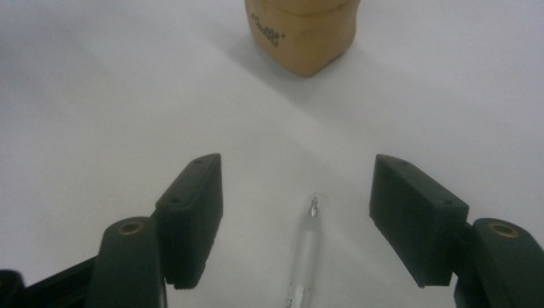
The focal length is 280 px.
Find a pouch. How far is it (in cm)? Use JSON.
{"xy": [300, 32], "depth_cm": 17.8}
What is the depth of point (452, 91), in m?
0.200
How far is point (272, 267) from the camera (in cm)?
16.5
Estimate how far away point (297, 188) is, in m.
0.183
